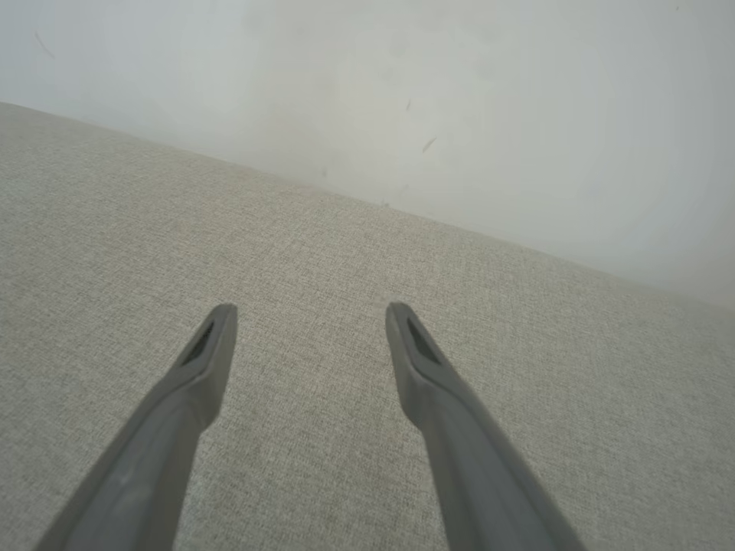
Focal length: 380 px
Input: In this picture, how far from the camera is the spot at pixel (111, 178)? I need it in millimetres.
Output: 260 mm
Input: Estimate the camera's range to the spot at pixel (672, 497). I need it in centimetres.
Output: 16.9 cm
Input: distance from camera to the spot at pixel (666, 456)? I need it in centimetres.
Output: 18.5 cm
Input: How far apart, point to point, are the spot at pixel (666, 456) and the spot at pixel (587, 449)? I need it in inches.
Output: 1.6 in
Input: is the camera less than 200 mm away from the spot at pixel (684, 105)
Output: nope
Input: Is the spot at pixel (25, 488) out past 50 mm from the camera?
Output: yep
